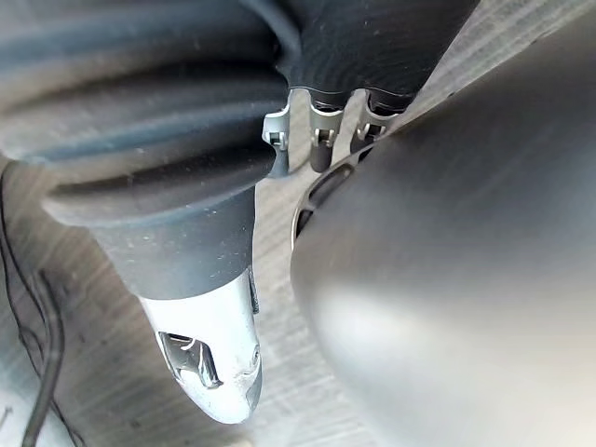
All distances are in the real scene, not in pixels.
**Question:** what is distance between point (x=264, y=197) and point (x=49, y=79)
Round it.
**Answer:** The 3D distance between point (x=264, y=197) and point (x=49, y=79) comes to 63 cm.

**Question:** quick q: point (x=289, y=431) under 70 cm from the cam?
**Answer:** nope

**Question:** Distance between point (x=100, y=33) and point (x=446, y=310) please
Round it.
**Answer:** distance from point (x=100, y=33) to point (x=446, y=310) is roughly 6 cm

